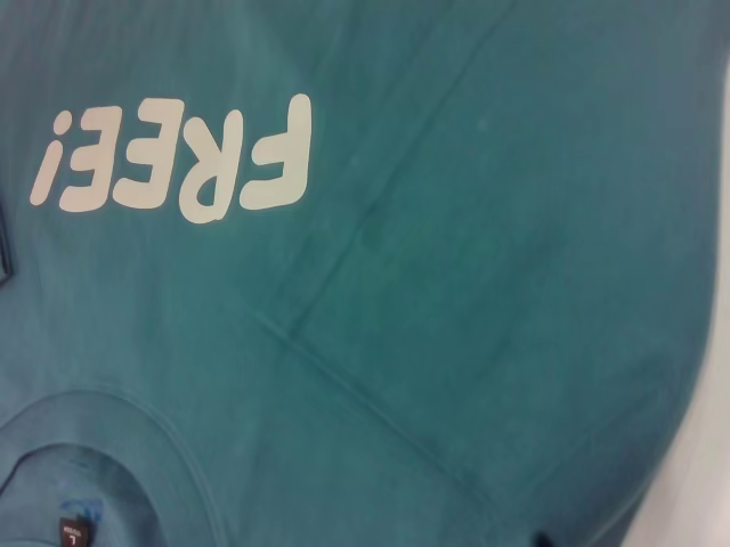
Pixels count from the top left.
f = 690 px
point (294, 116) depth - 0.294 meters
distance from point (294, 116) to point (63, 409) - 0.172 meters
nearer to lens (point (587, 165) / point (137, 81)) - point (587, 165)
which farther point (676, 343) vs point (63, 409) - point (63, 409)
